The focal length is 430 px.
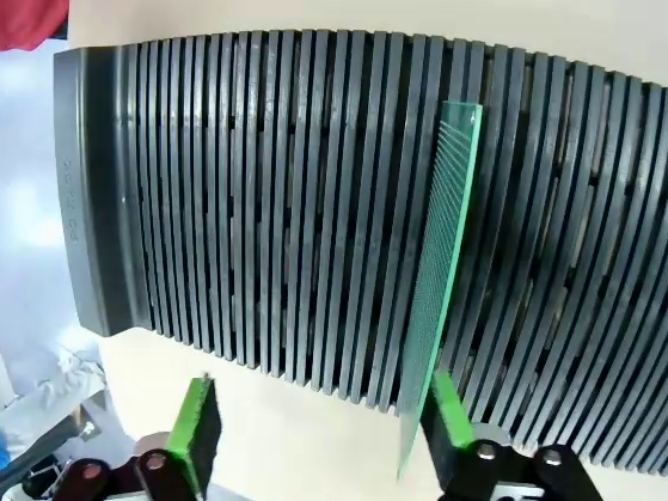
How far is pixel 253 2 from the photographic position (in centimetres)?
19.5

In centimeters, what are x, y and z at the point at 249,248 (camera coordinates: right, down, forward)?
(-4.3, -0.1, 21.5)

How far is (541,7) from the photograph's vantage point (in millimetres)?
151

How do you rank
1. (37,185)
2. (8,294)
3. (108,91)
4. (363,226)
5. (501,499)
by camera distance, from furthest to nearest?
1. (8,294)
2. (37,185)
3. (108,91)
4. (363,226)
5. (501,499)

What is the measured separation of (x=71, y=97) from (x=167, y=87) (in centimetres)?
6.0

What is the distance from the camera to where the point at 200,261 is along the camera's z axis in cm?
22.9

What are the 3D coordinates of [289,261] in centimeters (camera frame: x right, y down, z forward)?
(-2.1, 0.5, 20.9)

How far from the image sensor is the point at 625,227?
5.82 inches

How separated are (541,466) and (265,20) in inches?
8.57

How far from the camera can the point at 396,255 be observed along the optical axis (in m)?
0.188

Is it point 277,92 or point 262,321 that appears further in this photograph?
point 262,321

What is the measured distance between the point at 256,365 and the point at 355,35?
0.597 feet

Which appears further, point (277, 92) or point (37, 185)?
point (37, 185)

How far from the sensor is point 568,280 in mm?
167

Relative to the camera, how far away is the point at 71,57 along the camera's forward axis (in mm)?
192

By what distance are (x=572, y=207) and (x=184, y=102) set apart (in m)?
0.185

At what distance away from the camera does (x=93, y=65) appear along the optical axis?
19.7cm

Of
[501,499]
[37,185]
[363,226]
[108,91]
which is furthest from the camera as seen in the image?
[37,185]

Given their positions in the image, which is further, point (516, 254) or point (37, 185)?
point (37, 185)

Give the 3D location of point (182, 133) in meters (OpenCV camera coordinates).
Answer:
(-0.078, -0.062, 0.211)

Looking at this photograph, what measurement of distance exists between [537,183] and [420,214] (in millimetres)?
50

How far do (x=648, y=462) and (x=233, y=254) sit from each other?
252mm

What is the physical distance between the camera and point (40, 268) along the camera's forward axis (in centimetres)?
194.6
